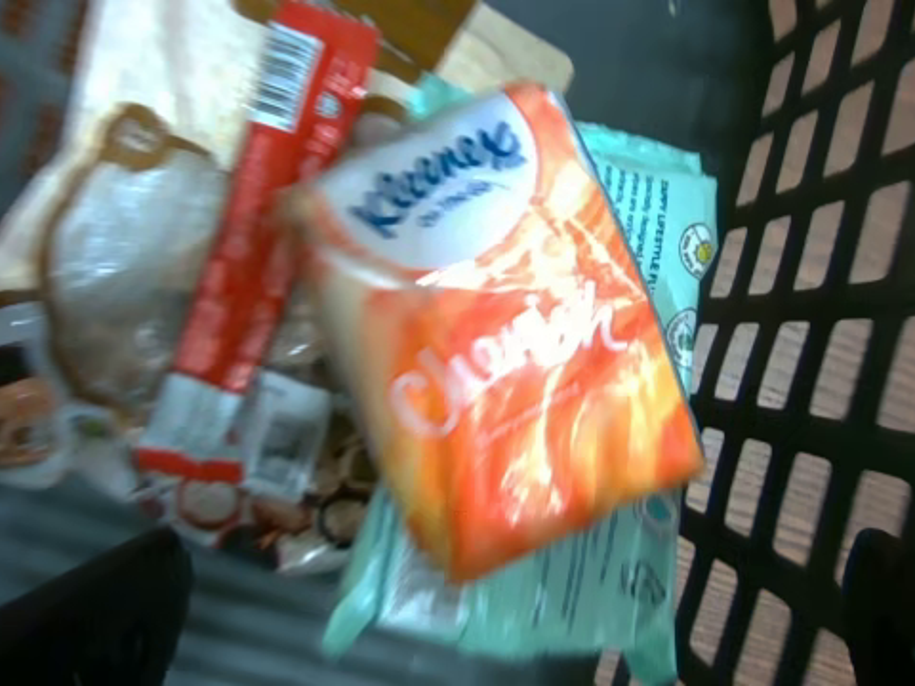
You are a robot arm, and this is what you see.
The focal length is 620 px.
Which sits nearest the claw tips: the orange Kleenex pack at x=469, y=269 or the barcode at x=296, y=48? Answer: orange Kleenex pack
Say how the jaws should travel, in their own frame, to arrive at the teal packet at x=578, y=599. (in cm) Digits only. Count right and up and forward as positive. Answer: [1.7, -4.1, 3.0]
